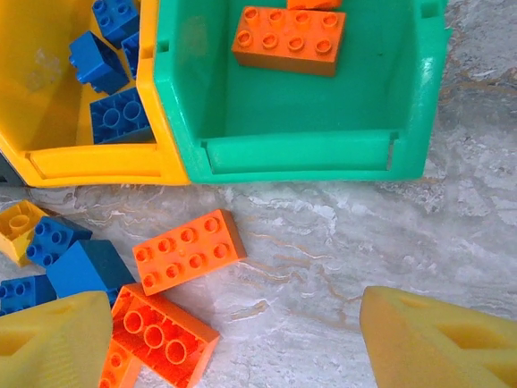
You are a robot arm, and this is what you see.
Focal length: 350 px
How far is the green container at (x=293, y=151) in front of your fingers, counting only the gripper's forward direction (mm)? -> 93 millimetres
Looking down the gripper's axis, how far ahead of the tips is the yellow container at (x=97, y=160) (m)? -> 0.126 metres
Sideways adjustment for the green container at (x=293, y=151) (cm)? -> right by 3.0 centimetres
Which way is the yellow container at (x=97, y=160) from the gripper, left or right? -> left
